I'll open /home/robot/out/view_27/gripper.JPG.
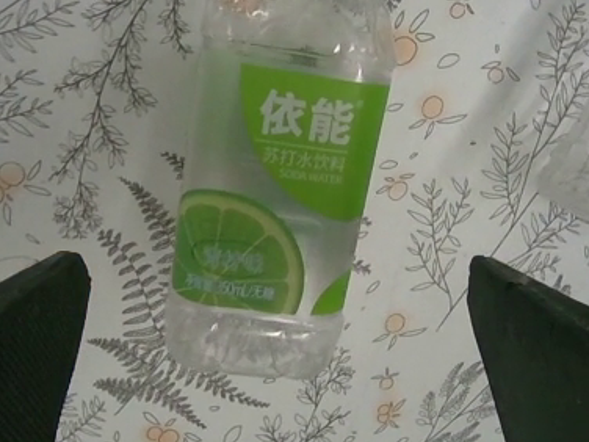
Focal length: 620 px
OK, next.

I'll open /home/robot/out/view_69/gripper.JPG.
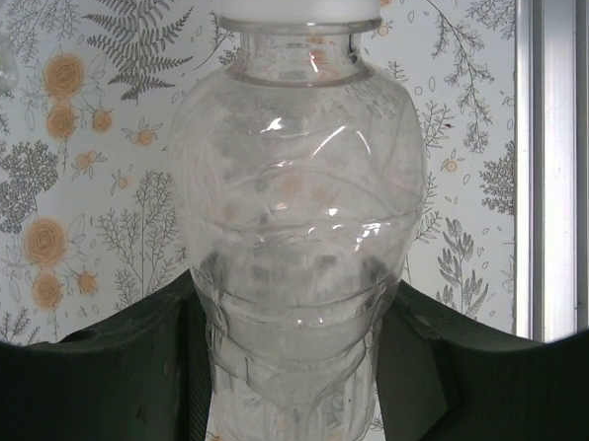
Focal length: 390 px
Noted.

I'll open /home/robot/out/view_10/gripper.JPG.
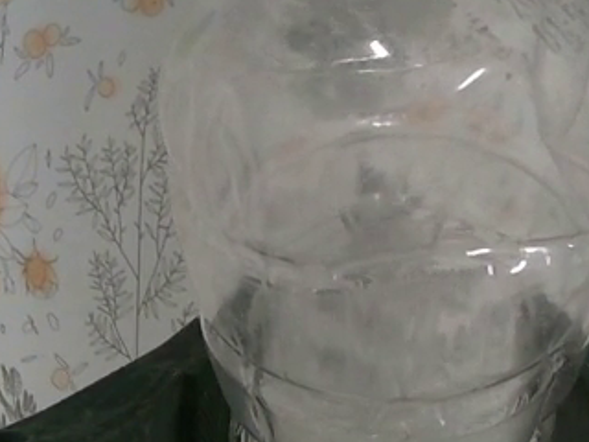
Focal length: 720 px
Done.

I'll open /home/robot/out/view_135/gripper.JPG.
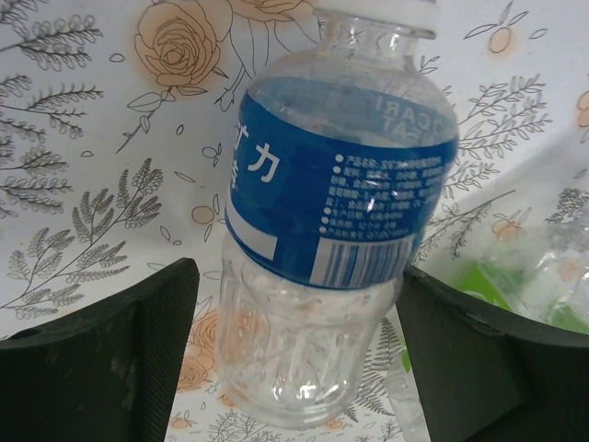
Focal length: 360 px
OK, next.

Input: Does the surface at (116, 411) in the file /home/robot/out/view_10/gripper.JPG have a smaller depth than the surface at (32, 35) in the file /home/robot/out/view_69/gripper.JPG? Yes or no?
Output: yes
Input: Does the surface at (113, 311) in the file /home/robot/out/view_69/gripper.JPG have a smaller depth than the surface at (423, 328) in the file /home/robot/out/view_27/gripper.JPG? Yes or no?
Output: no
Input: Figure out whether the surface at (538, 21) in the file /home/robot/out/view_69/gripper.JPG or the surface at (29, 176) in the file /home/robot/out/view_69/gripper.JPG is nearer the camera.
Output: surface at (538, 21) in the file /home/robot/out/view_69/gripper.JPG
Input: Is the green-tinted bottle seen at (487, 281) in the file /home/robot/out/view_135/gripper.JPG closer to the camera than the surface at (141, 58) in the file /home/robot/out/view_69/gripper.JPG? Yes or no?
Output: yes
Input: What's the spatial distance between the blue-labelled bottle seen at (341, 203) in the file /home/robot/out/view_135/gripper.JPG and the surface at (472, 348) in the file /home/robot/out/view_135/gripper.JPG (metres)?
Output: 0.043
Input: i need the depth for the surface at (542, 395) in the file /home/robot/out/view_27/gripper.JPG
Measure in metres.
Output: 0.106
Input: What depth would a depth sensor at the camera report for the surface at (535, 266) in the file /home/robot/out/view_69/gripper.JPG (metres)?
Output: 0.277
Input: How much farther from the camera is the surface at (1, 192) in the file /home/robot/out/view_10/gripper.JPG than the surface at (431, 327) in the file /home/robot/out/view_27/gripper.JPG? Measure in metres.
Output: 0.091
